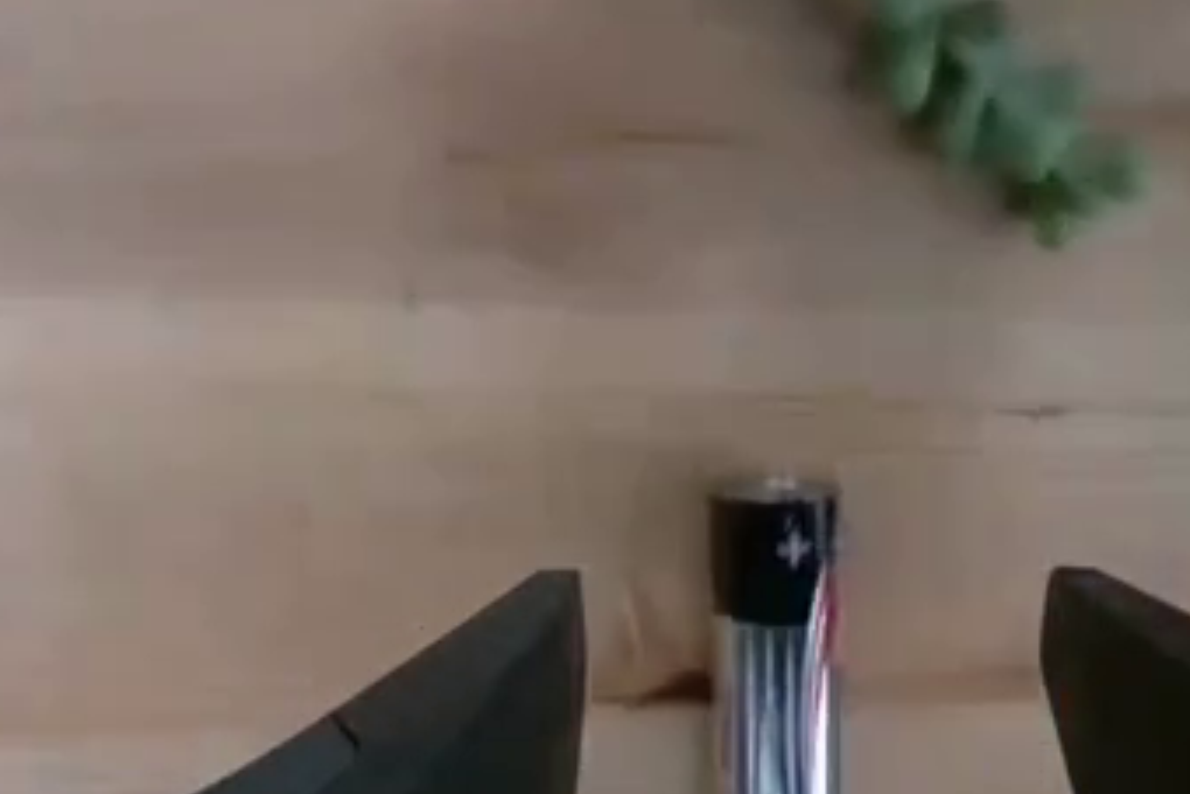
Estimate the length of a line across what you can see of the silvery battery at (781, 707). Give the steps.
Physical size ≈ 1.4 cm
Endpoints: (719, 709), (838, 707)
Size in the image = sqrt((838 - 719)^2 + (709 - 707)^2) = 119 px
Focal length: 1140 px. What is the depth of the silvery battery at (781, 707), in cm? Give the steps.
Depth = focal length * physical size / size in the image = 1140 * 1.4 / 119 = 13.4 cm
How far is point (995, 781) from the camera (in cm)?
14.2
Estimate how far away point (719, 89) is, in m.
0.125
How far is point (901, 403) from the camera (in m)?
0.134
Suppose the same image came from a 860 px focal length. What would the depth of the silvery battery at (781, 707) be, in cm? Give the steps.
Depth = focal length * physical size / size in the image = 860 * 1.4 / 119 = 10.1 cm
